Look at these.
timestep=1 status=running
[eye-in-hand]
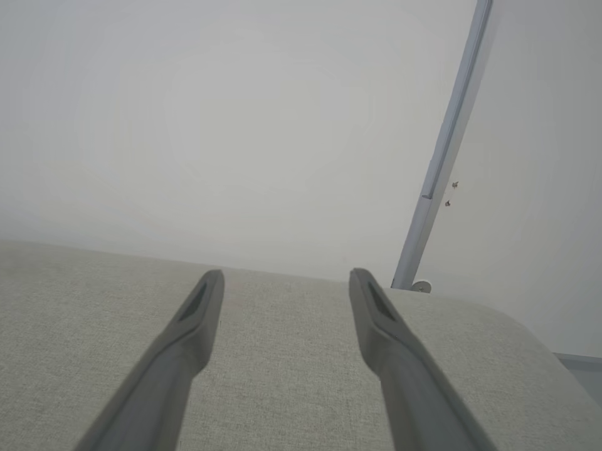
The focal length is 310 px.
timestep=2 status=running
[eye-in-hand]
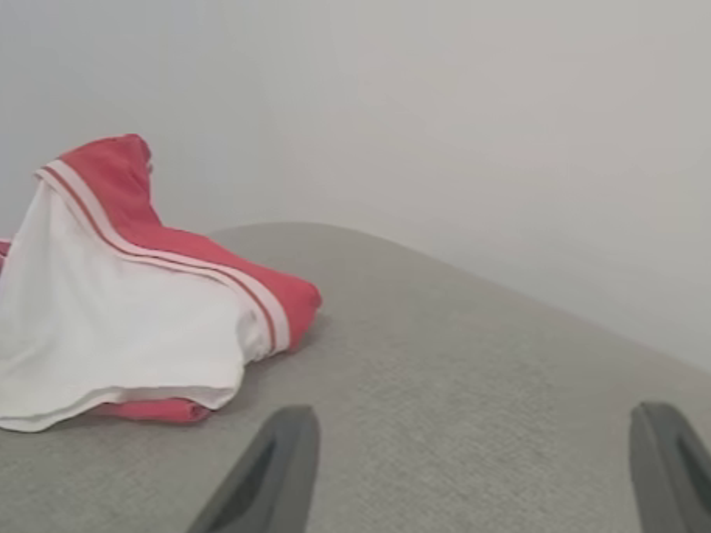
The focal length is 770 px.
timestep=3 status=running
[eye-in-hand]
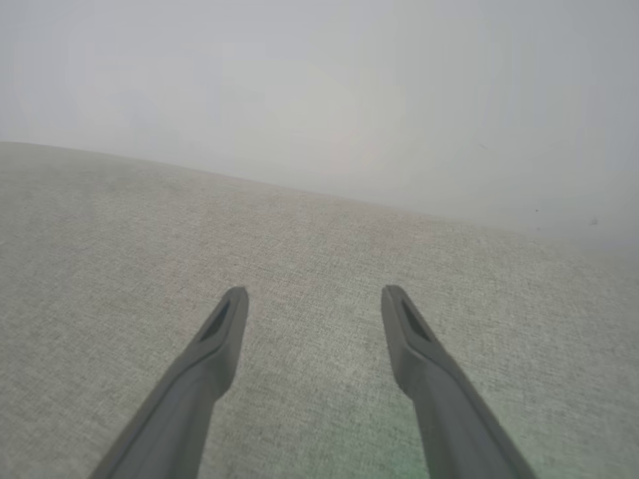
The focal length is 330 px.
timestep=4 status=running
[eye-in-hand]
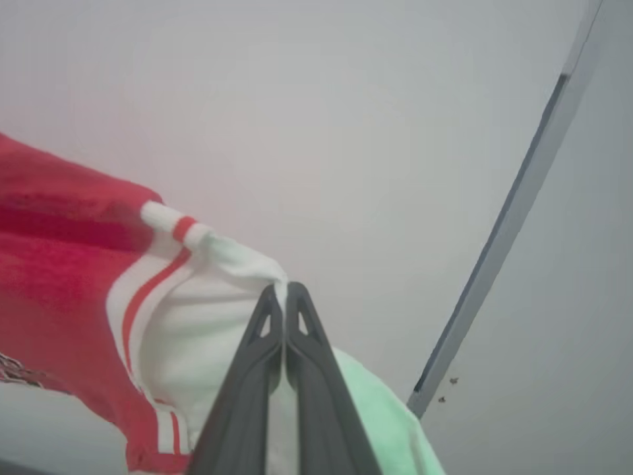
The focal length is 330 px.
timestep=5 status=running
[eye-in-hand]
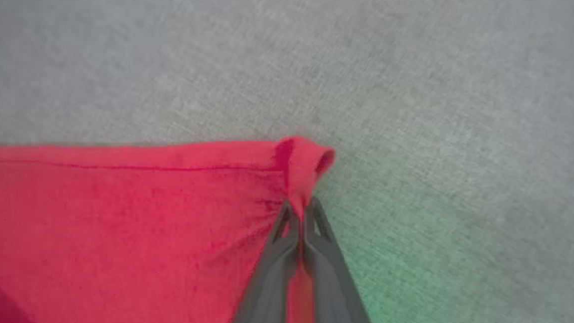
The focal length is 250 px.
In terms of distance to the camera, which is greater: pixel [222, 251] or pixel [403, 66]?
pixel [403, 66]
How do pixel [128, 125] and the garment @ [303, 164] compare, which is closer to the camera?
the garment @ [303, 164]
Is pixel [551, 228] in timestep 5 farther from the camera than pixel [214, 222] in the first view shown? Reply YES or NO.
NO
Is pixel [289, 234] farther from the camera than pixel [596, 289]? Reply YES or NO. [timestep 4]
NO
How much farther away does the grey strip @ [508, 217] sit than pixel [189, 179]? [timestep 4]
roughly 1.8 inches
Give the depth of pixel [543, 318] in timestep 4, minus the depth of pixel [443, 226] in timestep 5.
10.8 inches
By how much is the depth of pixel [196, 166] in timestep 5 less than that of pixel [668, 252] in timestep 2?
17.5 inches
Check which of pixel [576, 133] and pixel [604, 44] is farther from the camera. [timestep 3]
pixel [576, 133]
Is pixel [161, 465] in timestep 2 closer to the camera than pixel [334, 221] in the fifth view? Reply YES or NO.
NO
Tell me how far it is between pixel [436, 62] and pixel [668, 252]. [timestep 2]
roughly 10.6 inches
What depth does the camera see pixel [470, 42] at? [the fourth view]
roughly 10.9 inches
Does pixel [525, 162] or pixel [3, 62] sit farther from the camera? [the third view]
pixel [3, 62]
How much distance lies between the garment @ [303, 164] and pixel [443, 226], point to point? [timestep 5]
roughly 3.2 inches
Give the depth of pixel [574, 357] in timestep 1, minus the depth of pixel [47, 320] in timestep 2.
14.8 inches
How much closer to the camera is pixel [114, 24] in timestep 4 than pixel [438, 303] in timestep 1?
7.4 inches
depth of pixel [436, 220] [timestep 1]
roughly 24.3 inches
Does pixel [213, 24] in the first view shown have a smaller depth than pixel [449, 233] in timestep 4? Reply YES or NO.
NO
